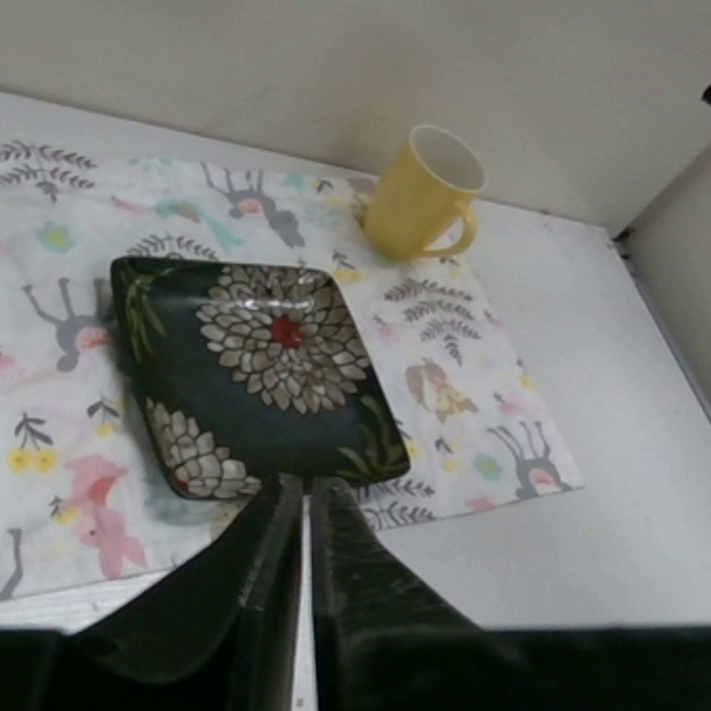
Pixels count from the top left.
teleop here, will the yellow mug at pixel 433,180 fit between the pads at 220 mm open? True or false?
true
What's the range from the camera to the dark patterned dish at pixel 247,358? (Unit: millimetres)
The camera is 594 mm from the dark patterned dish at pixel 247,358.
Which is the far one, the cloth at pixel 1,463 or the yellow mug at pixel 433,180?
The yellow mug lies farther out.
